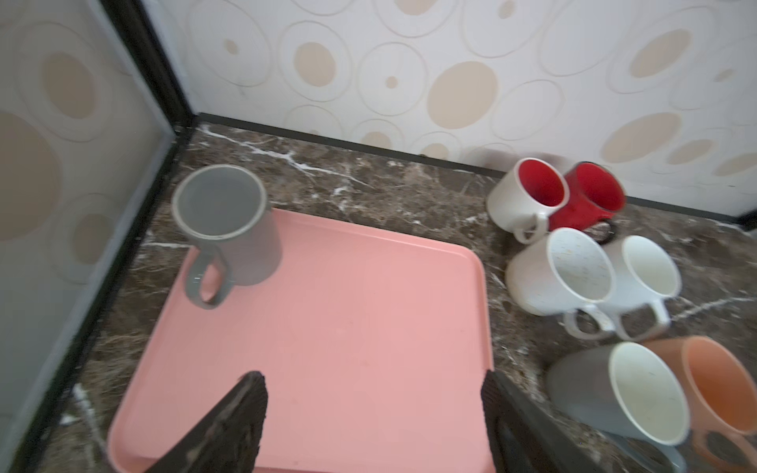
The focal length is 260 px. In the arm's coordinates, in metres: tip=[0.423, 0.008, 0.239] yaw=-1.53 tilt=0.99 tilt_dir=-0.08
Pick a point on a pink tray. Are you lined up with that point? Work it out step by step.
Pink tray: at (361, 330)
Where the gripper would land if it went straight down: (333, 394)
Offset right in the image ≈ 0.029 m
Offset up in the image ≈ 0.063 m
Image right, in the arm's axes = (cos(yaw), sin(yaw)) = (cos(-1.53), sin(-1.53)) = (0.041, -0.999)
Image up, in the arm's axes = (-sin(yaw), cos(yaw)) = (0.999, 0.041)
Move = offset right · image right + offset up · image up = 0.029 · (0.041, -0.999) + 0.063 · (0.999, 0.041) = (0.064, -0.026) m
New position = tip + move = (0.423, 0.008) + (0.064, -0.026) = (0.487, -0.018) m
Length of the move = √(0.064² + (-0.026)²) = 0.069 m
Lined up (within 0.02 m)? 0.069 ≥ 0.02, so no
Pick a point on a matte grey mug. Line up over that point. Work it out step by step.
Matte grey mug: at (219, 202)
Where the gripper would land if it went straight down: (333, 394)
Offset right in the image ≈ -0.120 m
Offset up in the image ≈ 0.142 m
Image right, in the arm's axes = (cos(yaw), sin(yaw)) = (cos(-1.53), sin(-1.53)) = (0.041, -0.999)
Image up, in the arm's axes = (-sin(yaw), cos(yaw)) = (0.999, 0.041)
Move = offset right · image right + offset up · image up = -0.120 · (0.041, -0.999) + 0.142 · (0.999, 0.041) = (0.137, 0.126) m
New position = tip + move = (0.423, 0.008) + (0.137, 0.126) = (0.560, 0.134) m
Length of the move = √(0.137² + 0.126²) = 0.186 m
Lined up already (within 0.02 m)? 0.186 ≥ 0.02, so no
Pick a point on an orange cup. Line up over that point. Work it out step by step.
Orange cup: at (687, 358)
Where the gripper would land if it went straight down: (333, 394)
Offset right in the image ≈ 0.382 m
Offset up in the image ≈ 0.029 m
Image right, in the arm's axes = (cos(yaw), sin(yaw)) = (cos(-1.53), sin(-1.53)) = (0.041, -0.999)
Image up, in the arm's axes = (-sin(yaw), cos(yaw)) = (0.999, 0.041)
Move = offset right · image right + offset up · image up = 0.382 · (0.041, -0.999) + 0.029 · (0.999, 0.041) = (0.045, -0.380) m
New position = tip + move = (0.423, 0.008) + (0.045, -0.380) = (0.468, -0.372) m
Length of the move = √(0.045² + (-0.380)²) = 0.383 m
Lined up already (within 0.02 m)? 0.383 ≥ 0.02, so no
